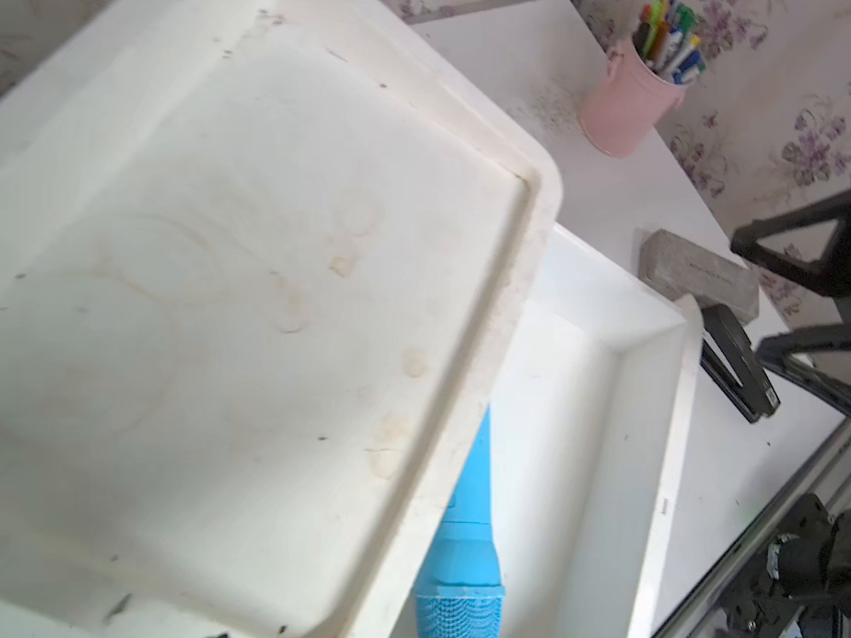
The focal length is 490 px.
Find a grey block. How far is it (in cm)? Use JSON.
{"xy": [680, 267], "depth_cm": 60.6}
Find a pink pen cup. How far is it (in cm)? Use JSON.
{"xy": [626, 104], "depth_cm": 60.1}
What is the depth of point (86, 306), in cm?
18.7
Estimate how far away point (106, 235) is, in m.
0.196
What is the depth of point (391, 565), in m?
0.189
